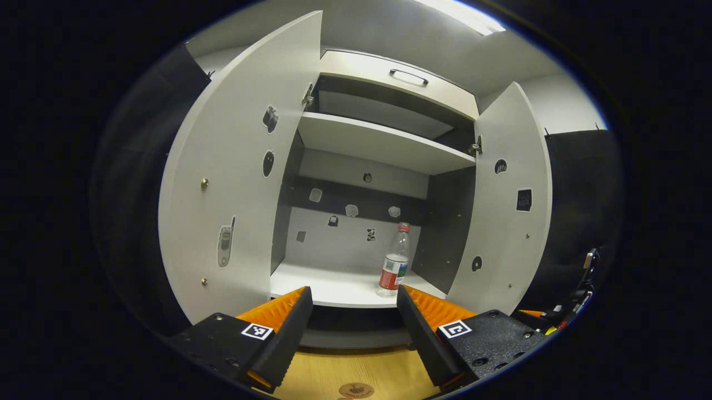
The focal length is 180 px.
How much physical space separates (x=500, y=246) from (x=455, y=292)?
183 mm

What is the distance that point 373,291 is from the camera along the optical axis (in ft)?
1.389

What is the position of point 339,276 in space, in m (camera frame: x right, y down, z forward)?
(-0.050, 0.254, 0.502)

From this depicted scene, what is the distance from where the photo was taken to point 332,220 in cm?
60.0

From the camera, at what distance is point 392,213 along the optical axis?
63.3 centimetres

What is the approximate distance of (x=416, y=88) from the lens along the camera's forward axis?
36.5 centimetres

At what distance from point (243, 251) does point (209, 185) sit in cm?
11.6

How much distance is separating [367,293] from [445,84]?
2.380 feet

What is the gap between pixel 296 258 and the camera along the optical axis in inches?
22.85

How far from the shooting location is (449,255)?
1.485 feet

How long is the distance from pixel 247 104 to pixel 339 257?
0.587 metres

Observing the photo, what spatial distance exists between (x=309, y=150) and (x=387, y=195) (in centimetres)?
33.2

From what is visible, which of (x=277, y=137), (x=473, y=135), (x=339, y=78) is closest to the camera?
(x=277, y=137)

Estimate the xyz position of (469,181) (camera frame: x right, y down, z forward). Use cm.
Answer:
(32.5, -7.0, 43.2)

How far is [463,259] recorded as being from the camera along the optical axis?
37.6cm

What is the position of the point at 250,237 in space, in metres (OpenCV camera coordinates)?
(-0.140, 0.052, 0.204)

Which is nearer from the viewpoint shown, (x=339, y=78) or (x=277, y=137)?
(x=277, y=137)

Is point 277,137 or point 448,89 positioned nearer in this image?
point 277,137

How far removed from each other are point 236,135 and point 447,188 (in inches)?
23.10

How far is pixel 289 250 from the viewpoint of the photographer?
57.6 centimetres

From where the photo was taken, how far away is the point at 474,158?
0.404m

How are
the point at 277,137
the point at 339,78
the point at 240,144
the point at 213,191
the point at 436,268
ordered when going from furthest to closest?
the point at 436,268 → the point at 339,78 → the point at 277,137 → the point at 240,144 → the point at 213,191
